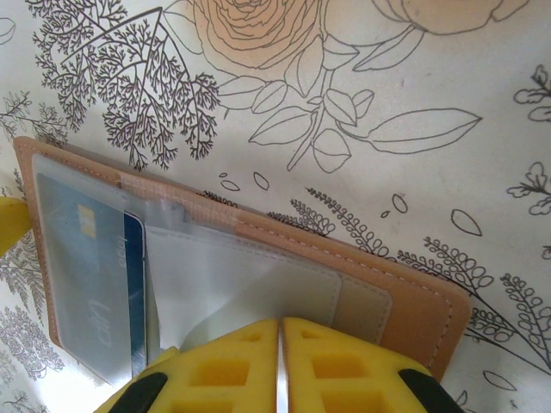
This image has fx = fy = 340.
Relative to my fingertips, how far to the side is the card holder seen at (x=389, y=305)? Give it in cm. Count left as positive.

-2.5

Homework: in the wrist camera image, how far above or below the gripper axis is the card holder seen at (x=389, y=305)? Give it in cm. Count down as positive.

-1.7

